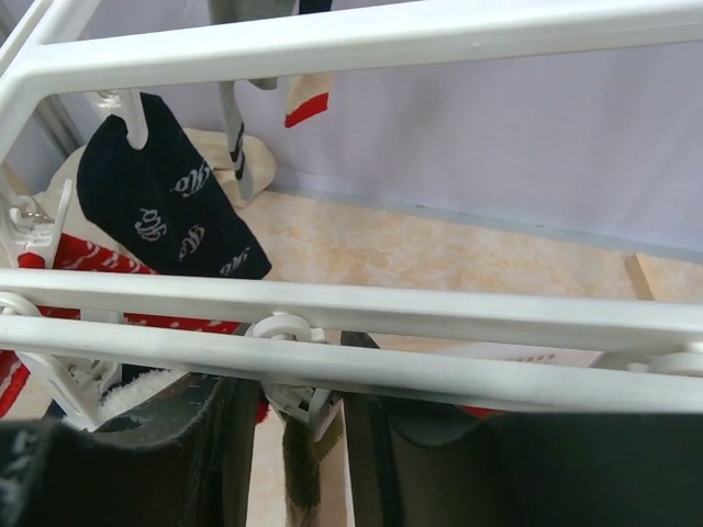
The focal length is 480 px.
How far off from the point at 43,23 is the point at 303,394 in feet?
0.544

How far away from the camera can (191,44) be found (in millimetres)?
145

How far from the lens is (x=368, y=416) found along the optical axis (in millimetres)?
83

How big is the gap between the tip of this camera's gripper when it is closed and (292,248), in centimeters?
48.9

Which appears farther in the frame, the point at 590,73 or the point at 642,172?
the point at 642,172

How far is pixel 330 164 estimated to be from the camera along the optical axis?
2.196 feet

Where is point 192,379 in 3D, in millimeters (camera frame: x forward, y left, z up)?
(96, 33, -24)

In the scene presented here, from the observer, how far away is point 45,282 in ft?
0.383

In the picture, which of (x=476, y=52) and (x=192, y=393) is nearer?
(x=192, y=393)

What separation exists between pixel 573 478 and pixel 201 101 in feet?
2.146

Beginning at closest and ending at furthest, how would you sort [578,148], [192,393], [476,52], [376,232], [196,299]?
[192,393] < [196,299] < [476,52] < [578,148] < [376,232]

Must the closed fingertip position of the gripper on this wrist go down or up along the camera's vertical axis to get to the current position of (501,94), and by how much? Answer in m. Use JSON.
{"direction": "up", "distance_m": 0.209}

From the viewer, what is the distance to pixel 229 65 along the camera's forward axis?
14.5 cm

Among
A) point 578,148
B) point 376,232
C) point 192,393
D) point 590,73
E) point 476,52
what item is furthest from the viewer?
point 376,232

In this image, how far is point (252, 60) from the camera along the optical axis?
5.61 inches

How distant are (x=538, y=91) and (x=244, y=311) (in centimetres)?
51.7

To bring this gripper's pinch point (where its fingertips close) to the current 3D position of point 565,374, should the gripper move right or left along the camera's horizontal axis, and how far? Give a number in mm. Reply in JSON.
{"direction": "right", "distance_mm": 55}

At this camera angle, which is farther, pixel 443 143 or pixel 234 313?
pixel 443 143

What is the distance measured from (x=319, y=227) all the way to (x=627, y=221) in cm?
40.9

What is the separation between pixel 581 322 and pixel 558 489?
0.074 meters

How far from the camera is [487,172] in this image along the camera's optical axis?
632mm

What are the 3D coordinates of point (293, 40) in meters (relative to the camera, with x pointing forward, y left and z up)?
(0.138, 0.017, 0.065)

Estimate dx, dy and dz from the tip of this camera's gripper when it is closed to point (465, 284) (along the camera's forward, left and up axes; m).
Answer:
(0.462, -0.157, -0.006)

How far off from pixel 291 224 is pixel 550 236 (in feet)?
1.150

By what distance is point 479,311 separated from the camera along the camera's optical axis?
0.102 m

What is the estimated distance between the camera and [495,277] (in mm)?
617

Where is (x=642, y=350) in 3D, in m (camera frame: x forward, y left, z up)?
(0.102, -0.060, -0.018)
